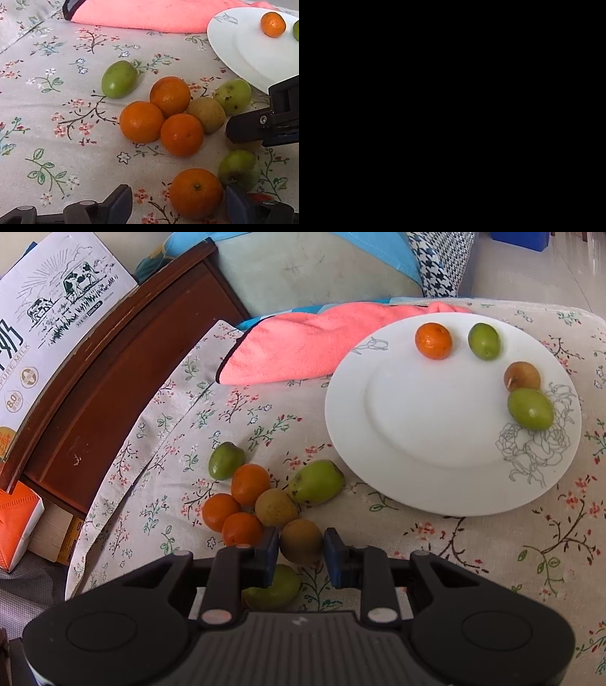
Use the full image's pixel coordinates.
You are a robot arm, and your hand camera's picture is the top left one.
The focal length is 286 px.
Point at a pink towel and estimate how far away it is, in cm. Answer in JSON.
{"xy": [143, 5], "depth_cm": 32.3}
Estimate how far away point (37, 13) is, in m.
0.323
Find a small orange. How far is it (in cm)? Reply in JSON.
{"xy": [195, 192], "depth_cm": 16.4}
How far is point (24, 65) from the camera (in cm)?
26.0
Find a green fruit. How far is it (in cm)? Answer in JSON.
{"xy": [238, 169], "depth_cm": 18.0}
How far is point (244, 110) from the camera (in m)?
0.244
